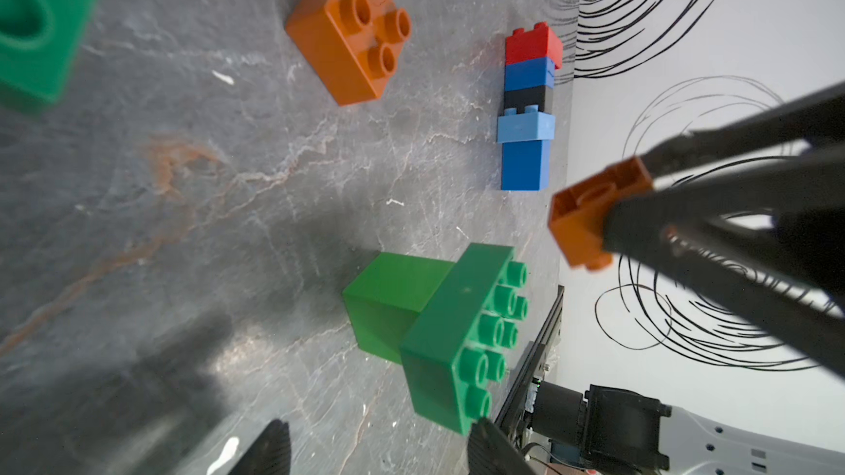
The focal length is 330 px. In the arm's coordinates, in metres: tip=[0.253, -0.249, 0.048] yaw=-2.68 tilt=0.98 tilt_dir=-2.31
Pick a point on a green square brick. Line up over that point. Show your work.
Green square brick: at (3, 7)
Where the gripper would land: (288, 384)
Offset right in the image ≈ -0.060 m
Offset up in the image ≈ 0.089 m
Image right, in the arm's axes = (cos(yaw), sin(yaw)) = (cos(-2.68), sin(-2.68)) = (-0.895, -0.445)
Image up, in the arm's axes = (-sin(yaw), cos(yaw)) = (0.445, -0.895)
Move = offset right × image right + offset up × image up = -0.060 × (-0.895, -0.445) + 0.089 × (0.445, -0.895) = (0.093, -0.053) m
New position = tip + move = (0.253, -0.249) + (0.093, -0.053) = (0.346, -0.302) m
Distance to move = √(0.093² + (-0.053)²) = 0.107 m
Lined up to begin with (within 0.02 m)? 0.107 ≥ 0.02, so no
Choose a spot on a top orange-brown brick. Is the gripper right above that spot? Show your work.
Top orange-brown brick: at (347, 27)
Where the gripper would land: (288, 384)
Offset right in the image ≈ 0.012 m
Offset up in the image ≈ 0.110 m
Image right, in the arm's axes = (cos(yaw), sin(yaw)) = (cos(-2.68), sin(-2.68)) = (-0.895, -0.445)
Image up, in the arm's axes = (-sin(yaw), cos(yaw)) = (0.445, -0.895)
Move = offset right × image right + offset up × image up = 0.012 × (-0.895, -0.445) + 0.110 × (0.445, -0.895) = (0.038, -0.104) m
New position = tip + move = (0.253, -0.249) + (0.038, -0.104) = (0.291, -0.353) m
Distance to move = √(0.038² + (-0.104)²) = 0.111 m
Lined up (within 0.02 m)? 0.111 ≥ 0.02, so no
